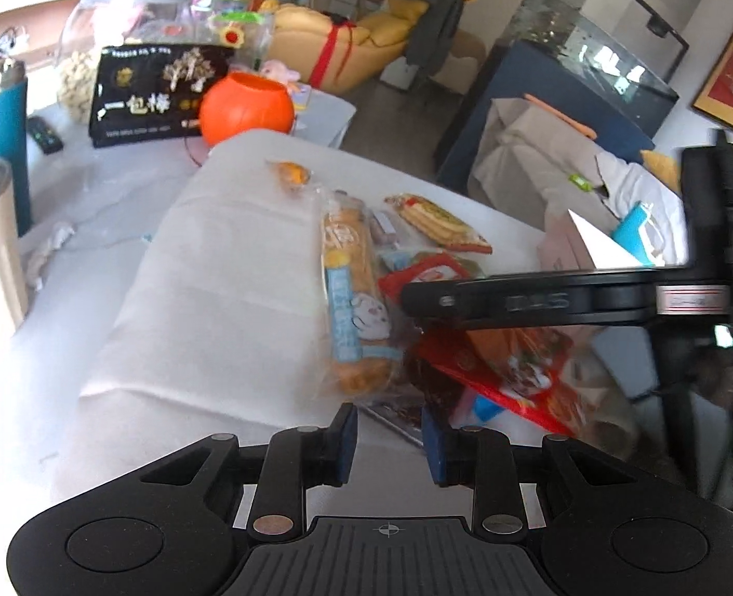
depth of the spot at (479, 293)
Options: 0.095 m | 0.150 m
0.150 m
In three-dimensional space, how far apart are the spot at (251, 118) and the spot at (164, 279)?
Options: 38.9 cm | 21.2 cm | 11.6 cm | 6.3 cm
38.9 cm
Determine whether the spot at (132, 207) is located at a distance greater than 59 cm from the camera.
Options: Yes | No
No
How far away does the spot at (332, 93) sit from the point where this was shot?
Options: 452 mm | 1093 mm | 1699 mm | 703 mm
1699 mm
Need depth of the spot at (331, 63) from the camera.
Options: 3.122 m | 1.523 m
1.523 m
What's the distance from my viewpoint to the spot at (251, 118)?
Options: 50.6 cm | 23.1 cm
50.6 cm
